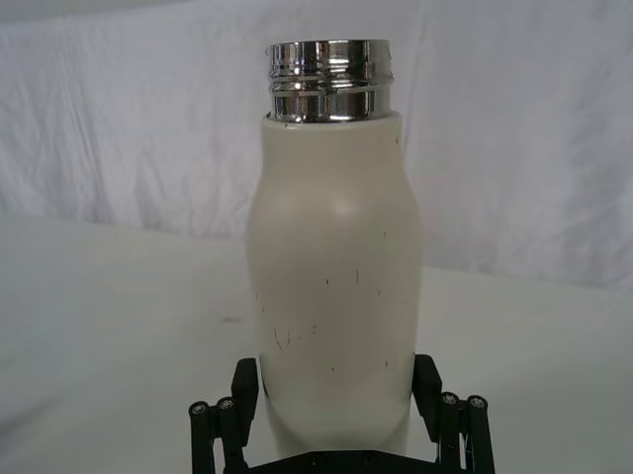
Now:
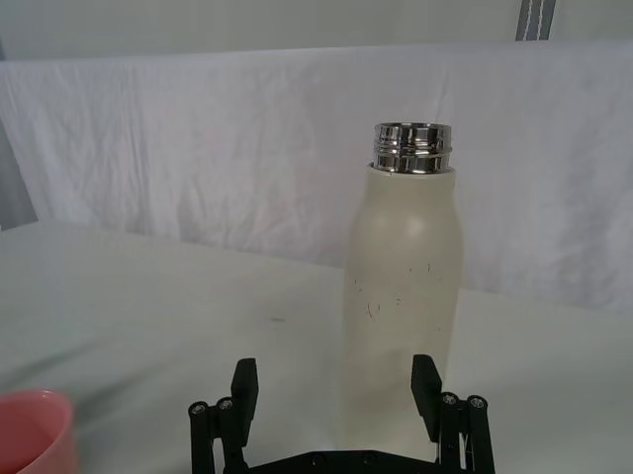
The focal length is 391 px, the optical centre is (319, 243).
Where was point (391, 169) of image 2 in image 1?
[296, 118]
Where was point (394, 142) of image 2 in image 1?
[295, 70]
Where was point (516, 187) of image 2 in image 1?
[512, 147]
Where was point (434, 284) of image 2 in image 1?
[375, 305]
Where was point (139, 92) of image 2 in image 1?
[77, 58]
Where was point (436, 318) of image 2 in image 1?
[384, 354]
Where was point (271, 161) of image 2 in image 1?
[231, 132]
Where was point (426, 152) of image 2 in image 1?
[349, 83]
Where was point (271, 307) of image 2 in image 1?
[229, 302]
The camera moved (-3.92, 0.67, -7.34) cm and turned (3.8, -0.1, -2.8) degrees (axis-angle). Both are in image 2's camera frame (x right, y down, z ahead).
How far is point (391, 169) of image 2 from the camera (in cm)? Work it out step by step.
Same point in image 1: (296, 118)
Lens distortion: small
Without the rotation = (296, 118) rotated by (-3.8, 0.1, 2.8) degrees = (303, 145)
Disparity in x = 303 - 391 = -88 px
Pixels from centre = 303 - 319 = -16 px
Depth = (focal length · move right - pixels from centre · move ahead) / disparity = (391 · (-3.92) - (-16) · (-7.34)) / (-88) = (-1532.72 - 117.44) / (-88) = -1650.16 / (-88) = 18.8 cm
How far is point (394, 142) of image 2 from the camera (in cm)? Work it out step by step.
Same point in image 1: (295, 70)
Lens distortion: small
Without the rotation = (295, 70) rotated by (-3.8, 0.1, 2.8) degrees = (304, 99)
Disparity in x = 304 - 394 = -90 px
Pixels from centre = 304 - 319 = -15 px
Depth = (focal length · move right - pixels from centre · move ahead) / disparity = (391 · (-3.92) - (-15) · (-7.34)) / (-90) = (-1532.72 - 110.1) / (-90) = -1642.82 / (-90) = 18.3 cm
